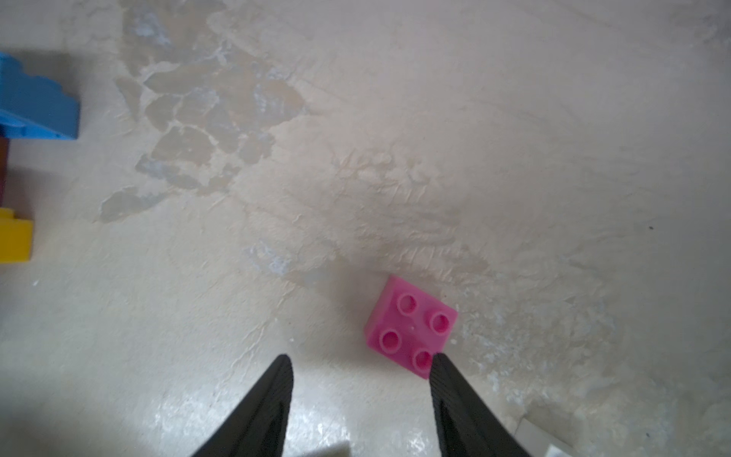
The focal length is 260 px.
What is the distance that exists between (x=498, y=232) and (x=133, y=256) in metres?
0.192

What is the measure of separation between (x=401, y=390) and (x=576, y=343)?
98mm

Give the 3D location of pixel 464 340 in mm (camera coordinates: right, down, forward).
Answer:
(55, 56, 136)

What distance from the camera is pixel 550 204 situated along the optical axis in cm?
14.6

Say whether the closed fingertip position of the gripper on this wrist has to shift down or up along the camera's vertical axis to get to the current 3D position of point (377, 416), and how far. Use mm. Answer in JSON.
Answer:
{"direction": "down", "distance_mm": 40}

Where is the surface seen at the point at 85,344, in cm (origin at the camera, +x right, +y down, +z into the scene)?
(-13.5, 5.4, 12.5)

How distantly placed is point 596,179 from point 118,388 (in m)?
0.274

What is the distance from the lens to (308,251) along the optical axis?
136 mm

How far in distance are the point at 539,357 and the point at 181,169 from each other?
0.212 m

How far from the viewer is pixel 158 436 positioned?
124 mm

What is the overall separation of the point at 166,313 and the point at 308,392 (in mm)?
80

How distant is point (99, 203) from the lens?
0.432ft

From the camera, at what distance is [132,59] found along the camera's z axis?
13.9cm

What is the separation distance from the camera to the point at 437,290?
138 millimetres

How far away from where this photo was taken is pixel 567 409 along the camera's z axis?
136mm

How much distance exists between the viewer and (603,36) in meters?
0.158

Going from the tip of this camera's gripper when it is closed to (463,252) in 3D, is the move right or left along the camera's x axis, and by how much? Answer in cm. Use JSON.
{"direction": "right", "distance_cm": 5.5}

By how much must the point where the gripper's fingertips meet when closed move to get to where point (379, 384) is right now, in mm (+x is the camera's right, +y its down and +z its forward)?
(9, 25, 37)

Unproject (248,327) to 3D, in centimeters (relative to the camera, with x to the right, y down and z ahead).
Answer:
(-5.7, 4.8, 13.1)

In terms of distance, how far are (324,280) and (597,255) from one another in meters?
0.153

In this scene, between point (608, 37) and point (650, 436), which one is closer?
point (650, 436)

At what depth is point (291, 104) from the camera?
14.2cm

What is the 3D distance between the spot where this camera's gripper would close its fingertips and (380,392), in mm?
48

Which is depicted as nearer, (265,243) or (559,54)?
(265,243)

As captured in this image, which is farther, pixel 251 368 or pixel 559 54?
pixel 559 54
